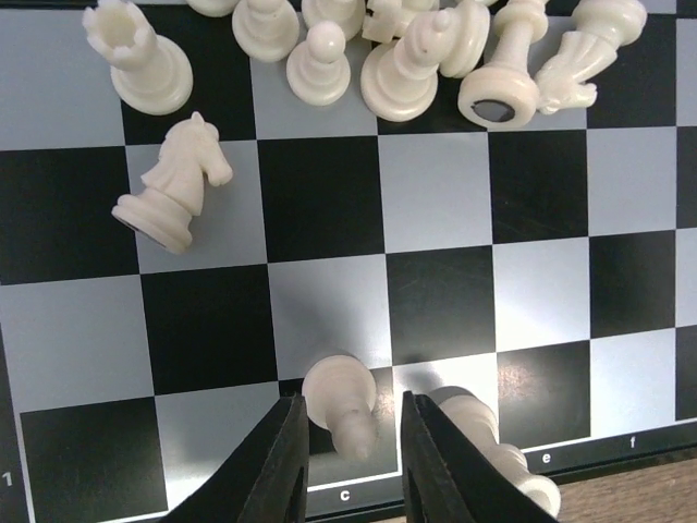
Let me check the distance from the point at (179,178) to the point at (233,236). (Unit: cm) Reply in plain English. 2.0 centimeters or so.
Estimate the camera's range to the point at (590,206). (Unit: cm) Reply in plain English. 12.7 centimeters or so.
Looking at this photo, what's the depth of the point at (90,220)? (Unit: cm) Reply in plain English. It's 10.3 centimeters away.
Find the depth of the point at (179,178). (Unit: cm) Reply in plain English. It's roughly 9.6 centimeters from the lens.
What is the direct line distance between the point at (90,220) and the point at (179,433)? (Unit: cm) Reply in plain English. I'd say 5.8 centimeters.
please estimate depth for the point at (307,382)
(Unit: cm) Reply in plain English. It's 11.2 centimeters away.
Tell me if the point at (179,433) is nearer to the camera than 8.2 centimeters. Write 1 for yes and 0 for no. 0
Along the viewing direction, how far away is the point at (681,102)? (Unit: cm) Reply in plain English. 13.0 centimeters or so.
